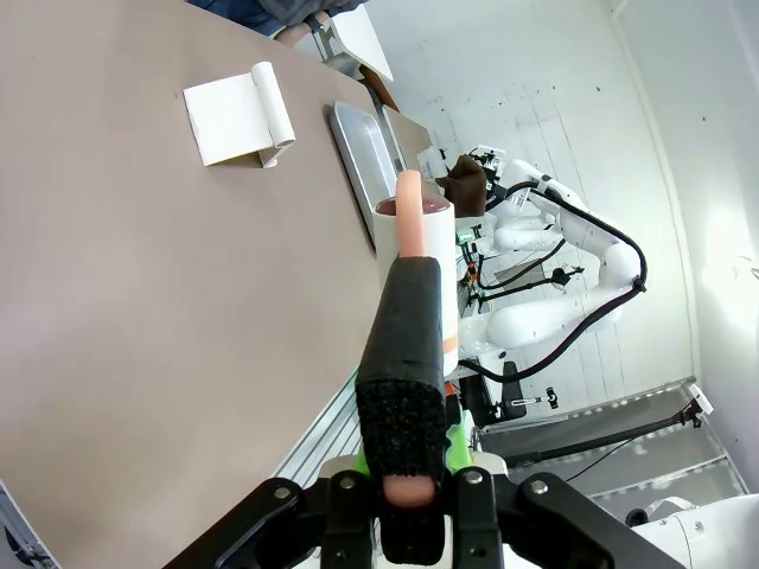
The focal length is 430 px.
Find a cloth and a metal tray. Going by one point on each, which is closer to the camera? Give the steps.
Cloth: pixel (465, 184), depth ≈ 95.9 cm
Metal tray: pixel (381, 178), depth ≈ 106.0 cm
Compare the depths: 95.9 < 106.0
Answer: cloth
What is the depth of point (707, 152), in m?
2.277
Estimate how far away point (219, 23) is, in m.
0.533
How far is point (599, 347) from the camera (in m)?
3.796
